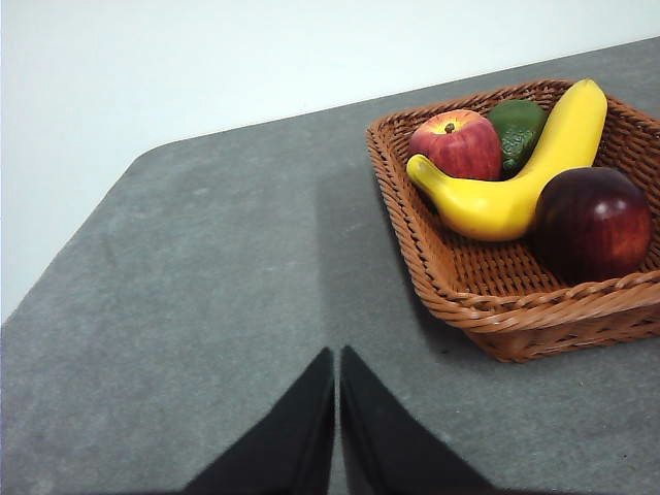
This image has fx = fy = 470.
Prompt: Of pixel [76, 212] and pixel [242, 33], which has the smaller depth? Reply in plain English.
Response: pixel [242, 33]

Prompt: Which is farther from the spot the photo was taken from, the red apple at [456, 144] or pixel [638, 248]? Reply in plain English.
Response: The farther one is the red apple at [456, 144].

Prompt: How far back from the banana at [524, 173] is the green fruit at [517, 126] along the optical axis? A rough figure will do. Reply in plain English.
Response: The gap is 5 cm.

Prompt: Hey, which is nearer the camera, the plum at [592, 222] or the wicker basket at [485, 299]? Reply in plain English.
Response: It's the wicker basket.

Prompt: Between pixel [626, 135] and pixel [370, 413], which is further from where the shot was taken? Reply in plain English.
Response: Pixel [626, 135] sits farther back.

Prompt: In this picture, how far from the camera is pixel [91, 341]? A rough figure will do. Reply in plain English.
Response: Roughly 34 cm from the viewpoint.

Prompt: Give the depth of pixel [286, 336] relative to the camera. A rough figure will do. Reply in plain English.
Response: Roughly 31 cm.

